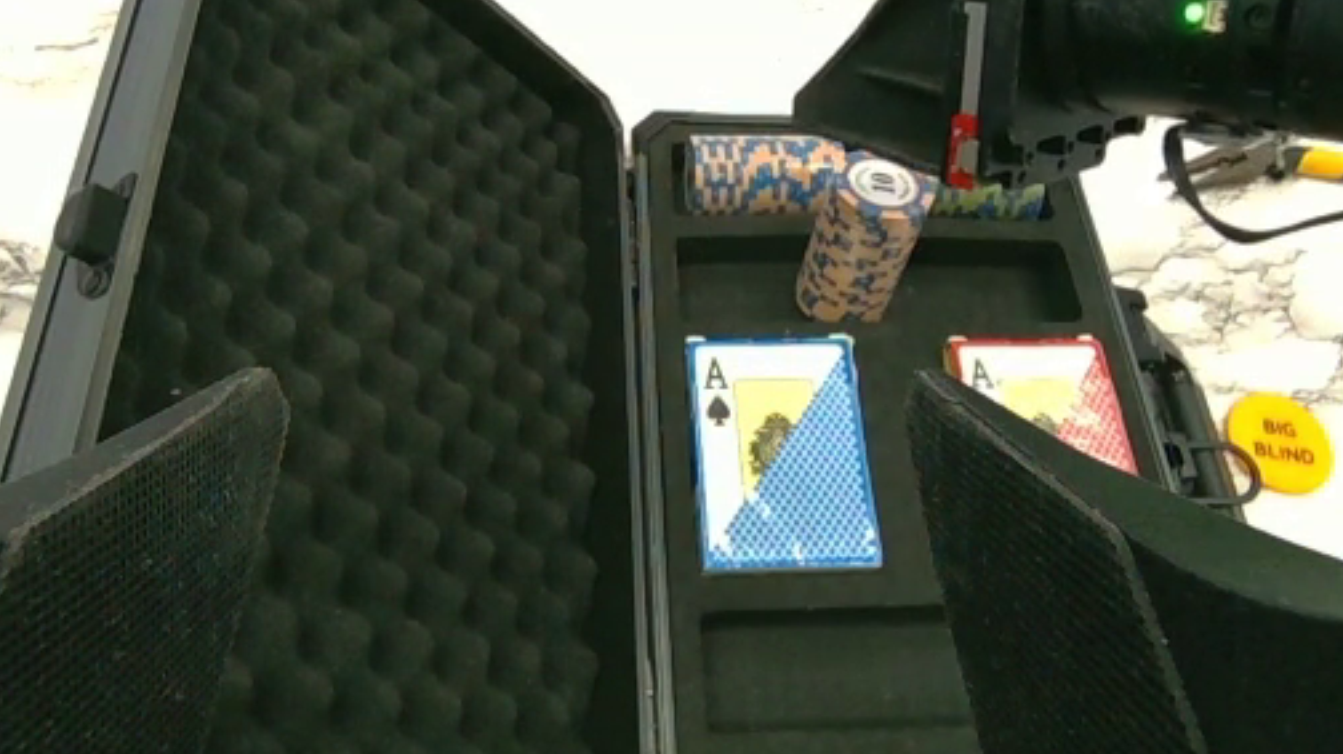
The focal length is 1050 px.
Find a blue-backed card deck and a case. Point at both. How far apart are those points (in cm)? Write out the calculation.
Blue-backed card deck: at (776, 406), depth ≈ 40.2 cm
Case: at (350, 187), depth ≈ 34.6 cm
Gap in the image plane ≈ 16.9 cm
Depth gap = 40.2 − 34.6 = 5.6 cm
Distance = √(gap in the image plane² + depth gap²) = √(16.9² + 5.6²) = 17.8 cm
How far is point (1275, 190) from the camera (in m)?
0.56
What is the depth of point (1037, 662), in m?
0.10
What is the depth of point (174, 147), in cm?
28.7
